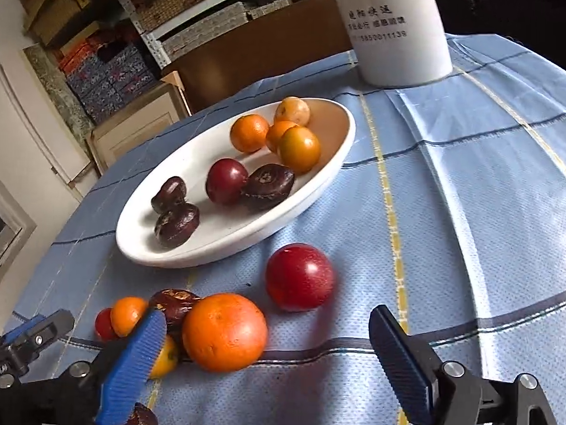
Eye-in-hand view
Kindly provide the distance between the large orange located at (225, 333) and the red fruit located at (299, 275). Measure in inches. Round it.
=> My estimate is 2 inches.
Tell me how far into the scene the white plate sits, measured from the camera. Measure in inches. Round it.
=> Roughly 11 inches from the viewpoint.
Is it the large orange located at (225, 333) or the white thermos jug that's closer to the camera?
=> It's the large orange.
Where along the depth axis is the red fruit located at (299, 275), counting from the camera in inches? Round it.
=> Roughly 6 inches.
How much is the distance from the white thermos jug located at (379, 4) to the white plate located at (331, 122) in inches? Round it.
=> About 7 inches.
